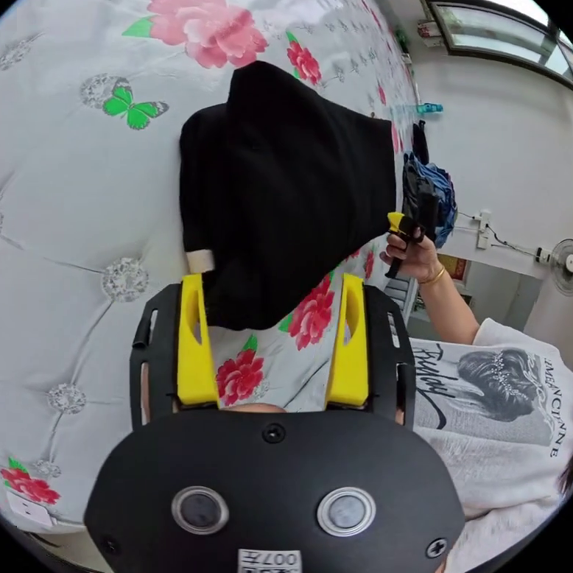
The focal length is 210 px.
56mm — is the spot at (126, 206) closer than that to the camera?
No.
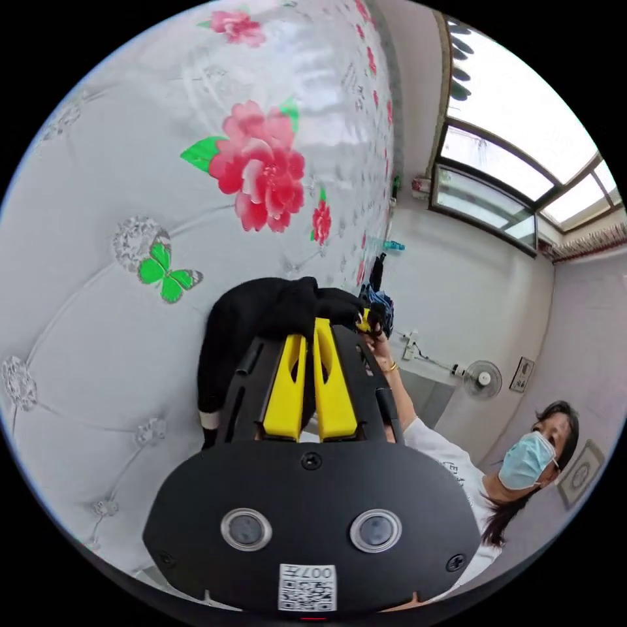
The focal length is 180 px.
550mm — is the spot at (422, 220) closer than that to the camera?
No.
